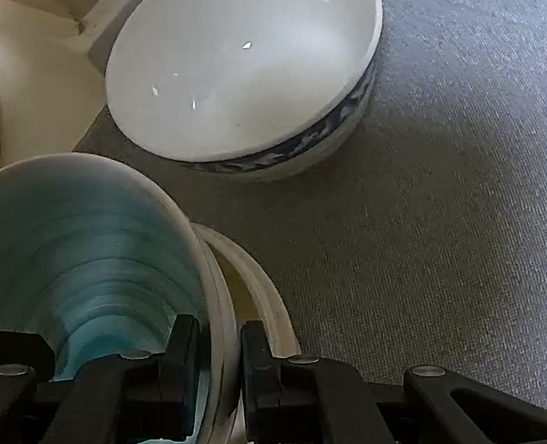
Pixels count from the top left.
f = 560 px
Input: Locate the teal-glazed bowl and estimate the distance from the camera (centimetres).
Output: x=74, y=244, 18 cm
